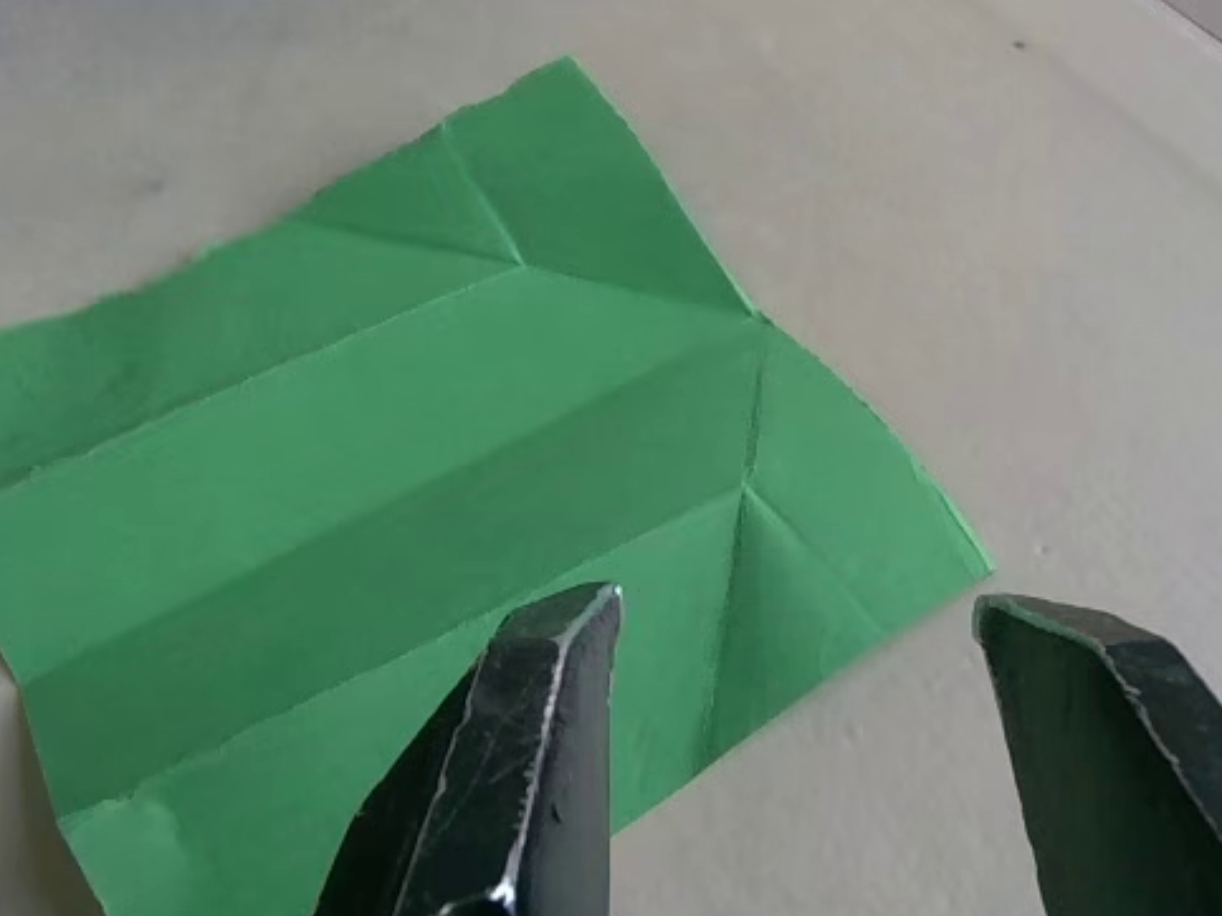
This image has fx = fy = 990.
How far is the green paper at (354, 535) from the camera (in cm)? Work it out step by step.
Physical size ≈ 13.7 cm
Edges: (41, 753), (728, 278)
Size in pixels = √((728 - 41)² + (753 - 278)²) = 835 px
Depth = focal length × physical size / size in pixels = 990 × 13.7 / 835 = 16.2 cm
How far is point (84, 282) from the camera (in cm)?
17.9
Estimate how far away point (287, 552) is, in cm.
15.8
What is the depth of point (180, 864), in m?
0.13
